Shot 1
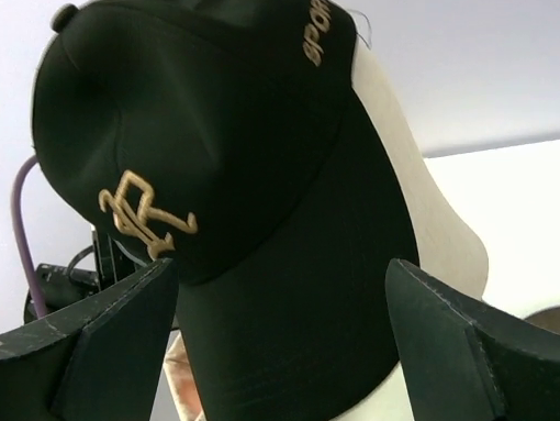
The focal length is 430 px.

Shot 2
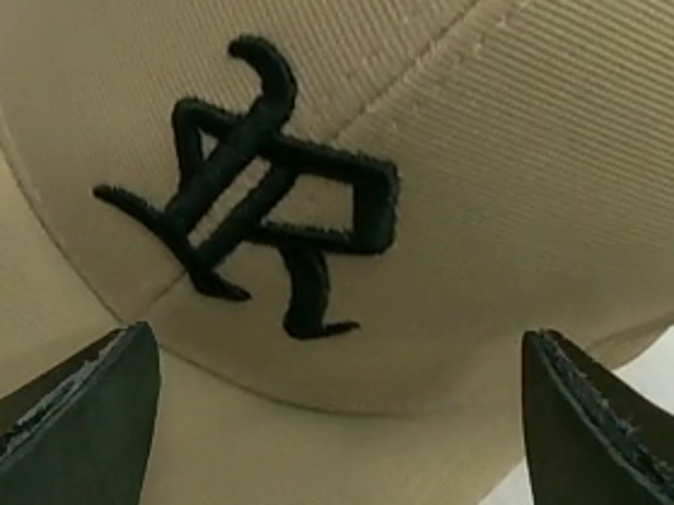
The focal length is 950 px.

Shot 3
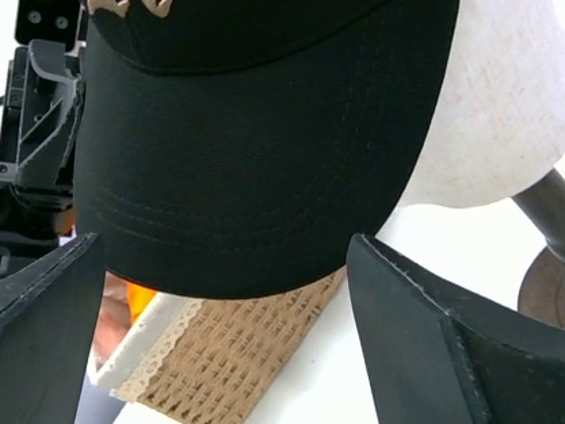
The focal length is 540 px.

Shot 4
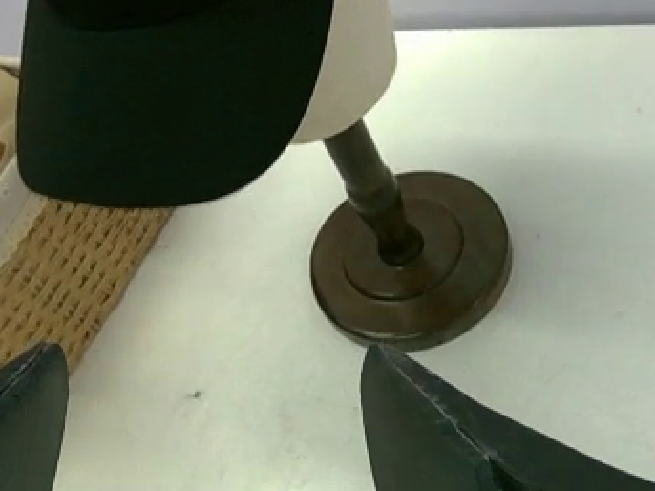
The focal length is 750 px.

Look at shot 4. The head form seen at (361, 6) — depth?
Approximately 356 millimetres
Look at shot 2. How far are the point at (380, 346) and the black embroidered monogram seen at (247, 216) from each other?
Approximately 33 millimetres
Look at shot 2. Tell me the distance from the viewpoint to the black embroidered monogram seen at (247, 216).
Approximately 135 millimetres
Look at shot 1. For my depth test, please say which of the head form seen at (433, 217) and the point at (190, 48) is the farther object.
The head form seen at (433, 217)
